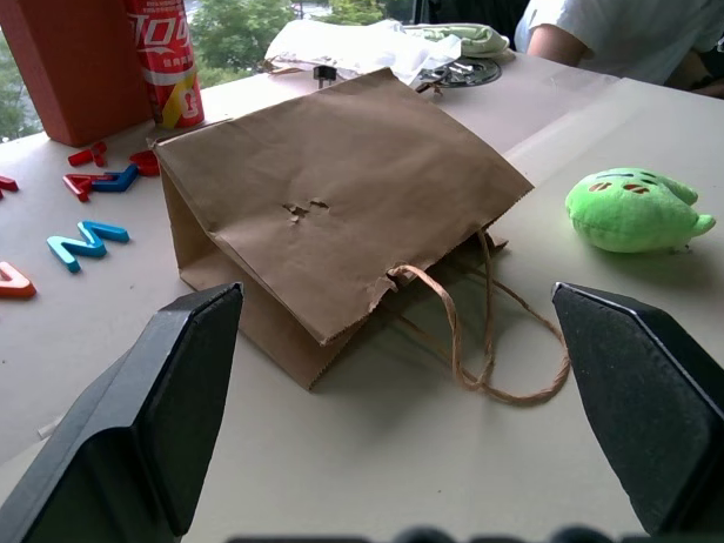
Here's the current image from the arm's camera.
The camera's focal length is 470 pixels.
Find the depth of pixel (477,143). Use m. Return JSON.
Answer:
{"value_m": 0.329}
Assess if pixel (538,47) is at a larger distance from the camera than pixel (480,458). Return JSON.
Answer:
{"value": true}
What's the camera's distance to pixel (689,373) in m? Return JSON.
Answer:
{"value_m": 0.065}
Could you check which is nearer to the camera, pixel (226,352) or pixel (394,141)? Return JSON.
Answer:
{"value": "pixel (226,352)"}
